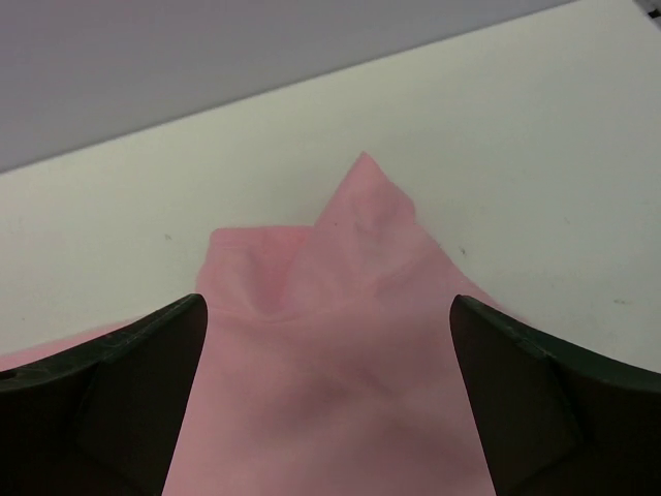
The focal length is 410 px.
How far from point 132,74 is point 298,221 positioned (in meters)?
0.143

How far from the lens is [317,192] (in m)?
0.279

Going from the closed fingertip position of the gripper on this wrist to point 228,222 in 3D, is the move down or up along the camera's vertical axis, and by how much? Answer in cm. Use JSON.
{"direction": "up", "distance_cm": 3.5}

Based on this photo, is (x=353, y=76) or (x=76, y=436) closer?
(x=76, y=436)

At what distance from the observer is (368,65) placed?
322mm

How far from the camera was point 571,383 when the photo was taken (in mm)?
73

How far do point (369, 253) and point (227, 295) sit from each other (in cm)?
9.3

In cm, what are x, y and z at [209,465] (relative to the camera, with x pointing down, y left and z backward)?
(11.8, 6.4, -21.8)

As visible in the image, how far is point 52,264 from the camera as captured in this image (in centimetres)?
25.6

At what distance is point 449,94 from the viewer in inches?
12.35

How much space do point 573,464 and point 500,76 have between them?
318 millimetres

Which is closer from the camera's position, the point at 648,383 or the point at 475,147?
the point at 648,383

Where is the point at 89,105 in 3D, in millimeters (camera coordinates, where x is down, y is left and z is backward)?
(-94, 160, -270)

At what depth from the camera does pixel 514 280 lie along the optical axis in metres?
0.260

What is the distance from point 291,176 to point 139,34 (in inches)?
4.86

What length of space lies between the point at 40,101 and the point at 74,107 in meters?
0.019

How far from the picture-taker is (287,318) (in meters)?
0.247

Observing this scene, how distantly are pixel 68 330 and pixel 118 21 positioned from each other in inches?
7.13

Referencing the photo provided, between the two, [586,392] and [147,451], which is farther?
[147,451]

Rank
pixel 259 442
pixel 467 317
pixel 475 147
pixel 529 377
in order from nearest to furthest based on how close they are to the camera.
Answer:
pixel 529 377 < pixel 467 317 < pixel 259 442 < pixel 475 147

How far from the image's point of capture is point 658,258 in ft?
0.876

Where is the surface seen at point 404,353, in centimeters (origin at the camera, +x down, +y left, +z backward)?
(6.4, -4.5, -24.1)

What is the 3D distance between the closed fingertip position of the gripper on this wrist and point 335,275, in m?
0.108

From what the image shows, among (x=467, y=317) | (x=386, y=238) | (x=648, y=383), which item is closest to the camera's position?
(x=648, y=383)

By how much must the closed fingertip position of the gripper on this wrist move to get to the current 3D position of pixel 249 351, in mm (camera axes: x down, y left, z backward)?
(43, 44, -90)

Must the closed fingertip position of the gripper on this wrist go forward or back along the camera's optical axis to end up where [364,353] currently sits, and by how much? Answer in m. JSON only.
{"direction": "forward", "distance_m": 0.091}

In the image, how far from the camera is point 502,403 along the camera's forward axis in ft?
0.336
